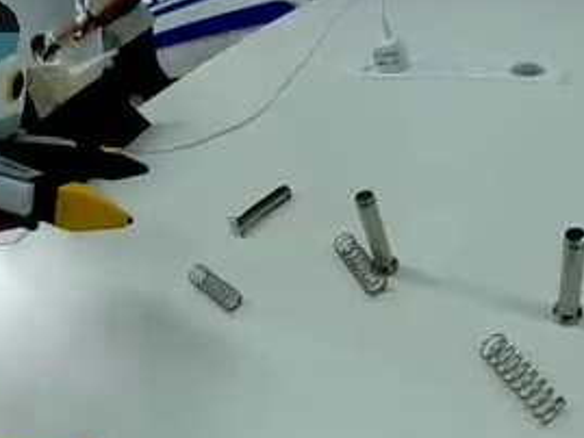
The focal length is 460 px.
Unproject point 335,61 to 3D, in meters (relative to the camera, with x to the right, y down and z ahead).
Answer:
(0.059, -0.231, 0.640)

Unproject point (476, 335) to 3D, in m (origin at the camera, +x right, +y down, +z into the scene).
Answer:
(0.096, 0.062, 0.221)

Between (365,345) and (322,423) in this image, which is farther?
(365,345)

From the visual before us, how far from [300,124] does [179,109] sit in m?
0.307

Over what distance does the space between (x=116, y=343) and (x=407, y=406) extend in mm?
224

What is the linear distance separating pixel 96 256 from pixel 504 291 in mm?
382

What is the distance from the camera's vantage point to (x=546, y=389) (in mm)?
173

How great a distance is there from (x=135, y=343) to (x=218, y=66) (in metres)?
0.680

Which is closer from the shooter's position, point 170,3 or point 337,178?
point 337,178

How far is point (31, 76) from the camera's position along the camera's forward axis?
92.4 centimetres

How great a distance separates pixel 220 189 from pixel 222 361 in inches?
8.30

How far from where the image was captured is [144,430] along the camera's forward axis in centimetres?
24.8

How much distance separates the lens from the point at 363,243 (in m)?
0.313

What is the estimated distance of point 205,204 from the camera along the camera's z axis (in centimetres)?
43.4

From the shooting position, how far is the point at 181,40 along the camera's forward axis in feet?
11.638

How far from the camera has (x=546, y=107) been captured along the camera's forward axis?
37.0cm

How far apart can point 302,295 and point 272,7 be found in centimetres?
289.5

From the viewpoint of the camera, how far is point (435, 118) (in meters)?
0.417

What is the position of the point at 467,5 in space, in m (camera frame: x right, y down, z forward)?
(0.301, -0.388, 0.709)

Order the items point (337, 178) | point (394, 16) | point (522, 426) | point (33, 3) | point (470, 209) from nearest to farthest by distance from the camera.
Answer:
point (522, 426) → point (470, 209) → point (337, 178) → point (394, 16) → point (33, 3)

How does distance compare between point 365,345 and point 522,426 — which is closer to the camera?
point 522,426

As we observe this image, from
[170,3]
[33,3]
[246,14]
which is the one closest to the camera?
[246,14]

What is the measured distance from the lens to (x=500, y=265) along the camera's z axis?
25.1 cm
